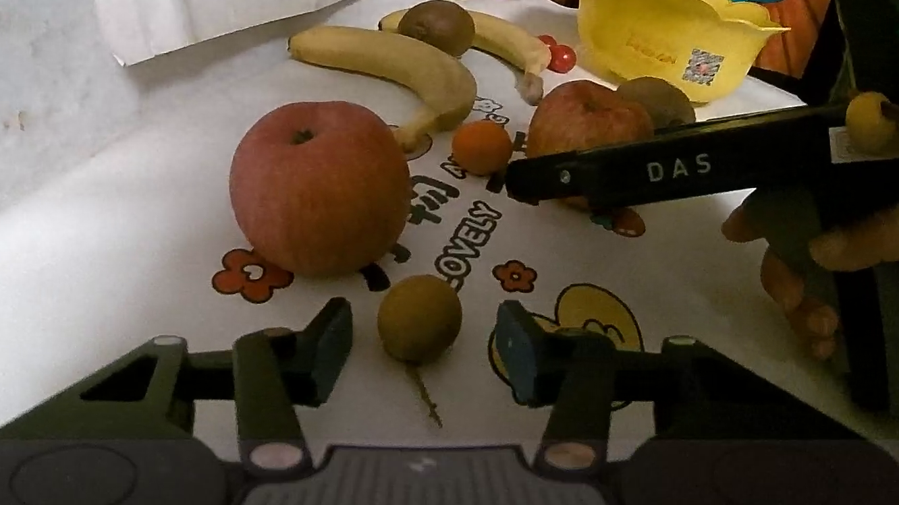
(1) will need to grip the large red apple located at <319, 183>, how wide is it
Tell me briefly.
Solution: It's about 66 mm across.
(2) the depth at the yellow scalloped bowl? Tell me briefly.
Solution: 350 mm from the camera.
